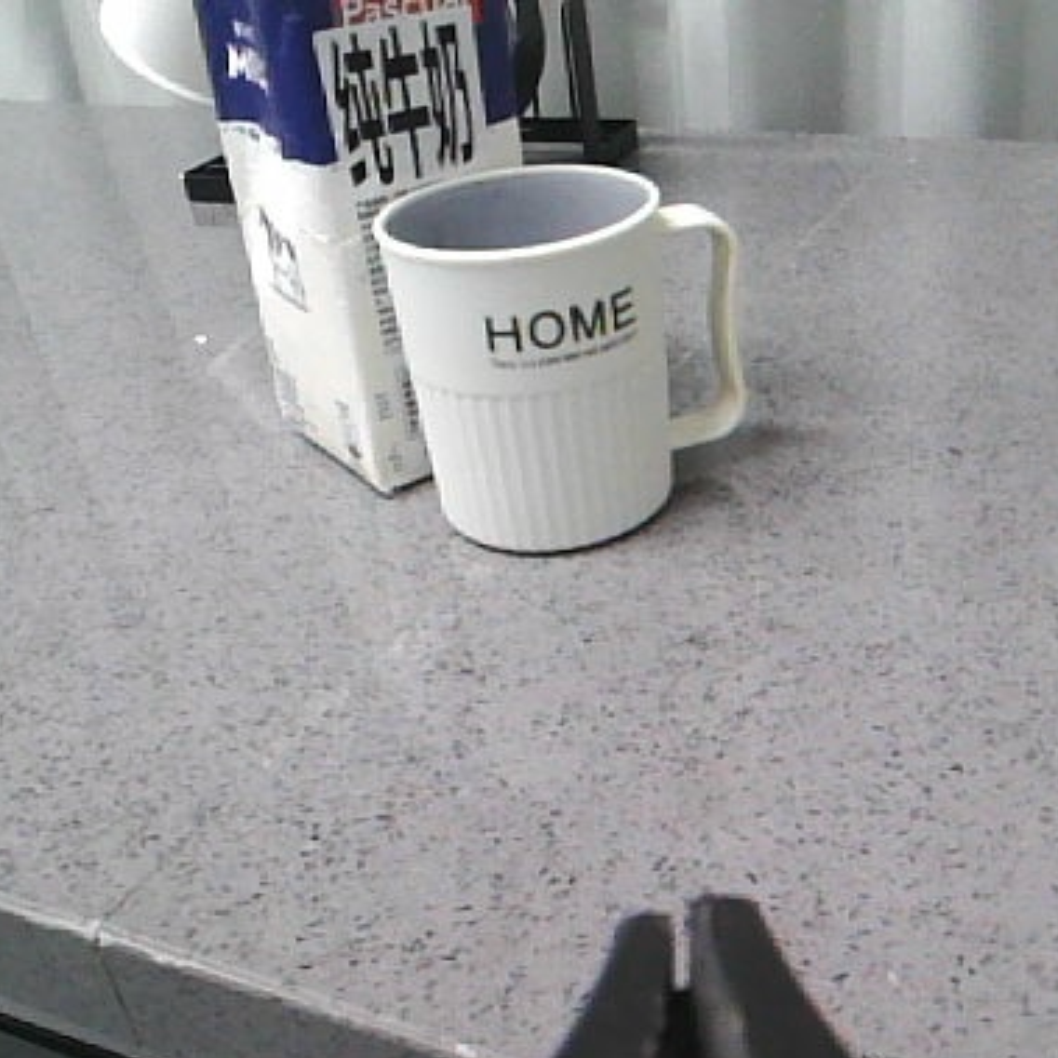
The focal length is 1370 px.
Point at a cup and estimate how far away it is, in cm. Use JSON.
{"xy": [526, 272], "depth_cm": 36.7}
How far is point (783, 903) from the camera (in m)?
0.299
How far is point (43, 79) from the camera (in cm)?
100.8
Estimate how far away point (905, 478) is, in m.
0.448
